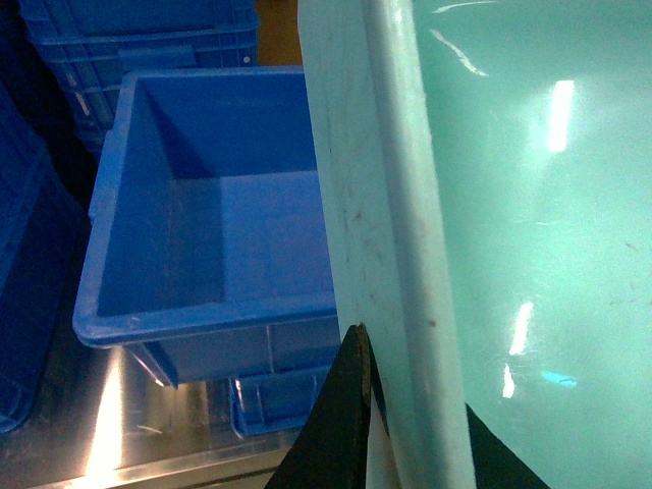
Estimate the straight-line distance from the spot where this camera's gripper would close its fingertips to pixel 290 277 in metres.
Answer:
0.447

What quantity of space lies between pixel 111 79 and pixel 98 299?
1.496ft

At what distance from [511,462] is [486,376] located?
8.6 cm

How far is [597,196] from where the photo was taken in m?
0.161

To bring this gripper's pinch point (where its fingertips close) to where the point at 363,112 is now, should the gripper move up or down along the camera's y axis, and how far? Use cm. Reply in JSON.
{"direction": "up", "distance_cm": 4.6}

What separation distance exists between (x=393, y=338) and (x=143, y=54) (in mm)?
669

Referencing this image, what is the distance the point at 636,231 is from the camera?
161 mm

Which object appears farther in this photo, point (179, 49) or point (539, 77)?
point (179, 49)

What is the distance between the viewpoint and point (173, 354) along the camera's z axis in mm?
358

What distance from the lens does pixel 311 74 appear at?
4.27 inches

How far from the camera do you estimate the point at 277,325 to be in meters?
0.339

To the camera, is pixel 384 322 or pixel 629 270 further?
pixel 629 270

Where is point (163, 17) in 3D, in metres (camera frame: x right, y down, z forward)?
(-0.238, -0.330, 0.578)

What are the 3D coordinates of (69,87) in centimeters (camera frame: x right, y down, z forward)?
(-39.2, -24.7, 61.4)

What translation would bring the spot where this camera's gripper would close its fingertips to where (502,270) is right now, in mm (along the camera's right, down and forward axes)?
(54, -16, 52)

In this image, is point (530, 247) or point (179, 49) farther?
point (179, 49)

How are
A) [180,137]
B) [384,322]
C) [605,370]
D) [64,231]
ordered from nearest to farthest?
1. [384,322]
2. [605,370]
3. [180,137]
4. [64,231]

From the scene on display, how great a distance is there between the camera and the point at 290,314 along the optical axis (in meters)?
0.314

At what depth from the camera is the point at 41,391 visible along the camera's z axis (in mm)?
595

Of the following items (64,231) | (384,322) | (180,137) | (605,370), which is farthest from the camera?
(64,231)

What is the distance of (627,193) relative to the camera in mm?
163

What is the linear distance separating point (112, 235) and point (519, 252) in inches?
12.82

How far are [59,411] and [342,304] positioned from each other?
0.642m

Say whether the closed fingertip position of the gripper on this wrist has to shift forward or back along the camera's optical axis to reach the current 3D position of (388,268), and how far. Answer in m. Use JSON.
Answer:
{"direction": "back", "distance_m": 0.033}

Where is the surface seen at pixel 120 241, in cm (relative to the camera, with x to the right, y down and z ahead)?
(-19.1, -1.0, 37.1)

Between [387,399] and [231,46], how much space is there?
0.677m

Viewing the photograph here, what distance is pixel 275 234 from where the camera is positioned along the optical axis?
1.904ft
